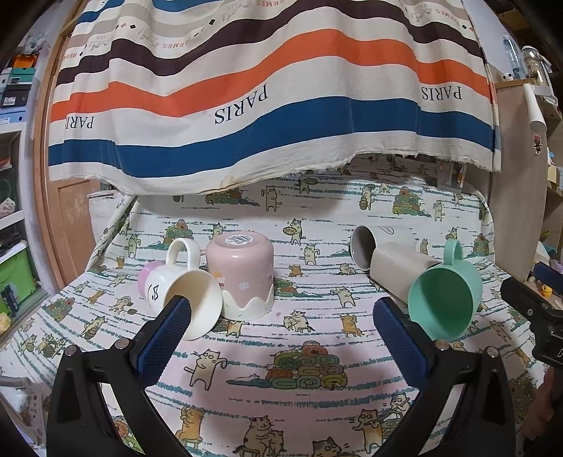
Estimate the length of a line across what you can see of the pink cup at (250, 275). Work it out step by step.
Real span ≈ 7.0 cm
Opposite edges: (213, 275), (273, 275)
Span in the image = 273 − 213 = 60 px
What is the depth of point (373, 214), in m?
0.423
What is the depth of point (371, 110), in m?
0.329
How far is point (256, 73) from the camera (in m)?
0.317
